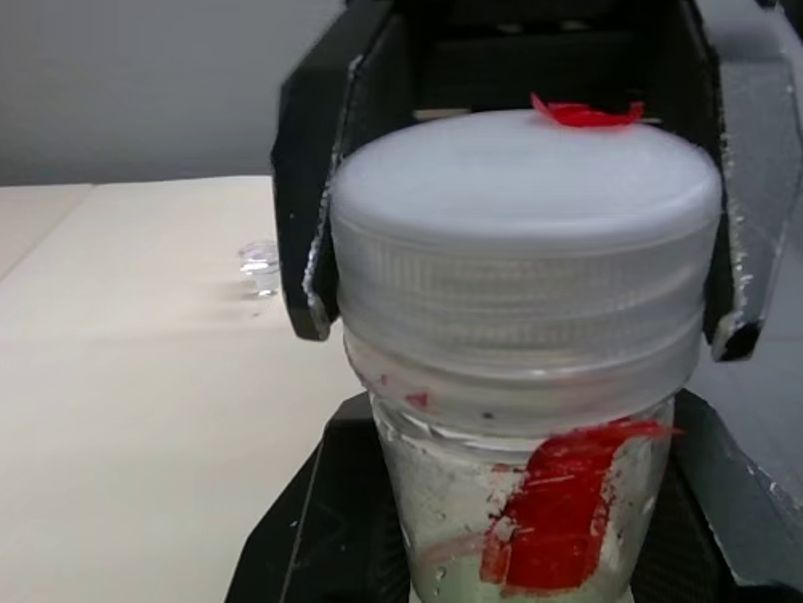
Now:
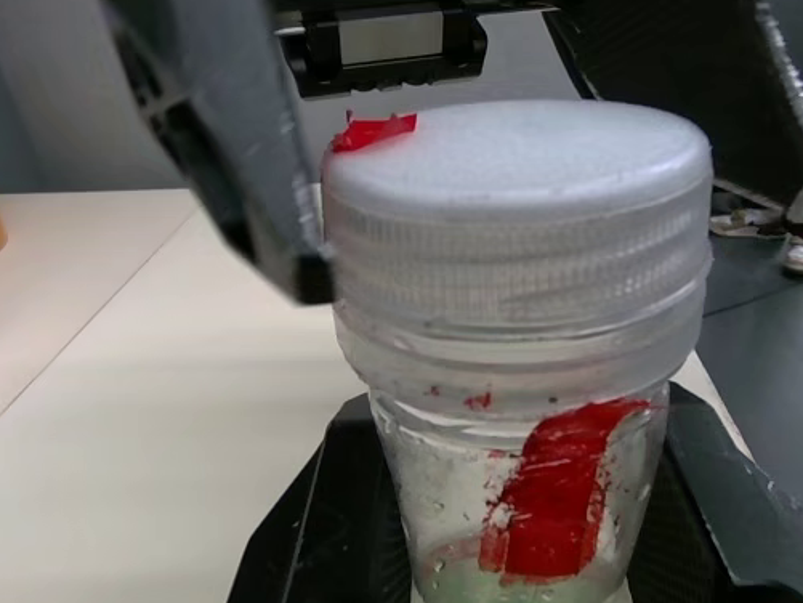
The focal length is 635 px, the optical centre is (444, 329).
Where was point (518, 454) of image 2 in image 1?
moved
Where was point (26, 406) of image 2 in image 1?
out of view
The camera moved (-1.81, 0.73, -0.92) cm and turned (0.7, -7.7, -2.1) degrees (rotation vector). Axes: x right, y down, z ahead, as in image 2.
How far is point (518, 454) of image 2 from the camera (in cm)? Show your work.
Match in image 1: it moved, so can't triangulate
Estimated depth ≈ 5.8 cm
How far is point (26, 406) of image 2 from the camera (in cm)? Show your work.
Match in image 1: out of view, so can't triangulate
Estimated depth ≈ 35.8 cm
